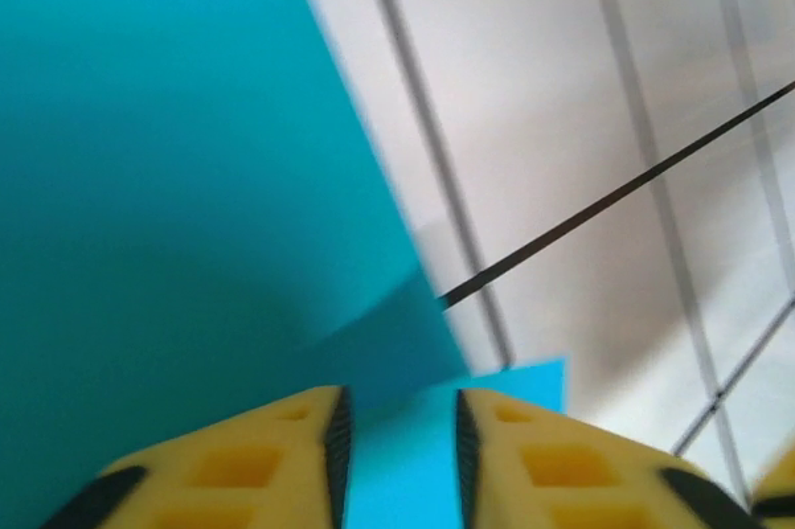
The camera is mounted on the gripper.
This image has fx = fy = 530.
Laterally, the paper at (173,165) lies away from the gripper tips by 1.8 inches to the left.
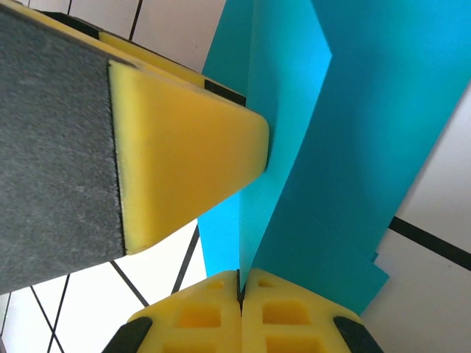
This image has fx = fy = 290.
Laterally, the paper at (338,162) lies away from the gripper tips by 1.2 inches to the right.
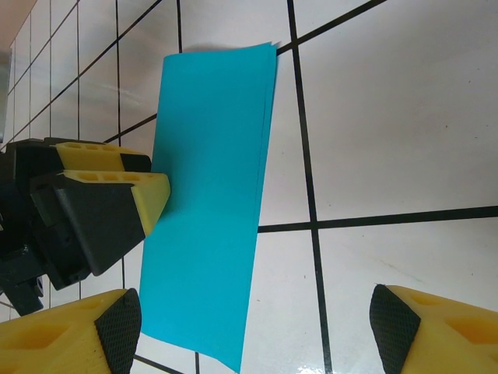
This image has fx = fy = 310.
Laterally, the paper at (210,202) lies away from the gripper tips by 1.1 inches to the left.
